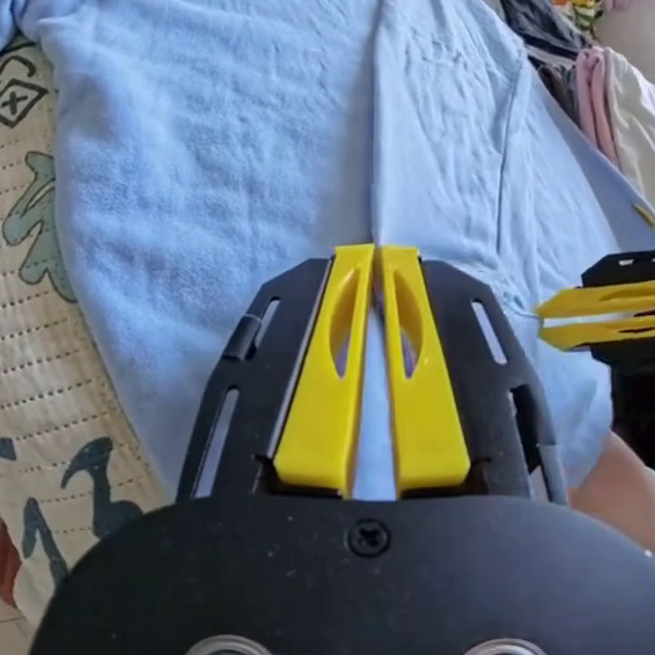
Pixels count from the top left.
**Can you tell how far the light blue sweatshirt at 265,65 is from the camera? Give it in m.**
0.205 metres

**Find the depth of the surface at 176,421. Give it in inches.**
5.9 inches

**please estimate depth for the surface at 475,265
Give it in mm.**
240 millimetres

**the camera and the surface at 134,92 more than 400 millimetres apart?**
no

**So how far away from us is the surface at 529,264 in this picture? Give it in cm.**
26.5 centimetres

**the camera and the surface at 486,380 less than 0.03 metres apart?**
no

